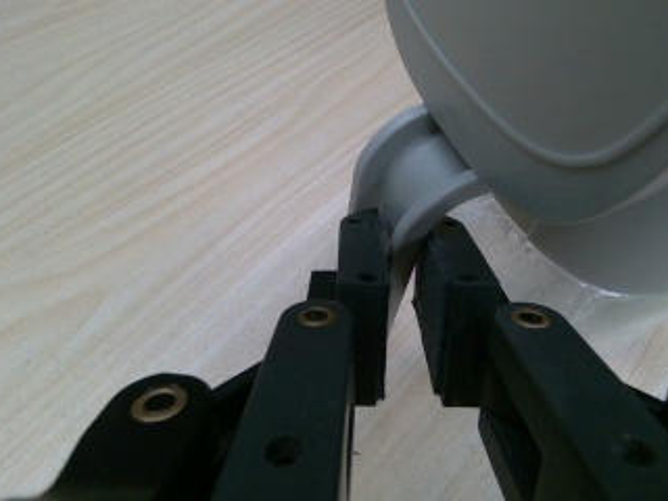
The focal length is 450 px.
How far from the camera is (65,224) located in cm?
19.0

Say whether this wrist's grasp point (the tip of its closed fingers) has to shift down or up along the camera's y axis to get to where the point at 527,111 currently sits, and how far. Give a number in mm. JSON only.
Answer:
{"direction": "up", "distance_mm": 29}

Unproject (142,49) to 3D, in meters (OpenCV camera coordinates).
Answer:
(-0.104, -0.110, 0.255)

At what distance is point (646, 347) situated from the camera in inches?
6.09

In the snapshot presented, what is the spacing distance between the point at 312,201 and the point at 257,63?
0.101 meters

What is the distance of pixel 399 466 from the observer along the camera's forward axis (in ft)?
0.449

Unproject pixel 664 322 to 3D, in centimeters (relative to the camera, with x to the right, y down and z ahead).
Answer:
(12.4, 2.7, 16.0)

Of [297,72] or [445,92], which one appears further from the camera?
[297,72]

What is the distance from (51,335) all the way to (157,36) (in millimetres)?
179

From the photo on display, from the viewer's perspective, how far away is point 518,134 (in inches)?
2.79

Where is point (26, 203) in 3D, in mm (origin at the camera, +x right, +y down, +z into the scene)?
(-126, -19, 196)

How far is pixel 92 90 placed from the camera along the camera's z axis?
0.773ft

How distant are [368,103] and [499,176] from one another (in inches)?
6.33

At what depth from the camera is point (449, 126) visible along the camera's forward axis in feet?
0.295

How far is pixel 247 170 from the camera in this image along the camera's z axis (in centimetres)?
20.5

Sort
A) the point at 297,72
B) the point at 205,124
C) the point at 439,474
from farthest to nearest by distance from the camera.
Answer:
1. the point at 297,72
2. the point at 205,124
3. the point at 439,474

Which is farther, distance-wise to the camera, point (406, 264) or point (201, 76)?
point (201, 76)

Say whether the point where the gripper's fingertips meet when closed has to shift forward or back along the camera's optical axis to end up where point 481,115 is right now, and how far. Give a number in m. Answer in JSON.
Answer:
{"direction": "back", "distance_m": 0.035}

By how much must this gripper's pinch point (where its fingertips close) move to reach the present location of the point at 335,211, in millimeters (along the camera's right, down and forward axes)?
(-18, -24, 79)

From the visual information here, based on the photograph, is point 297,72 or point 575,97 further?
point 297,72

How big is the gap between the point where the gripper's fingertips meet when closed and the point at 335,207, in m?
0.086

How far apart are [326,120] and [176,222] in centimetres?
8.6

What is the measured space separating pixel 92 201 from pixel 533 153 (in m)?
0.183

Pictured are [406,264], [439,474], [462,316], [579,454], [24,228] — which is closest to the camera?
[579,454]

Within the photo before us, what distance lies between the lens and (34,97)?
0.233 metres

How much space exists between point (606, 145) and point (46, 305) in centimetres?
18.2

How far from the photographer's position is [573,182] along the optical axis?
0.064m
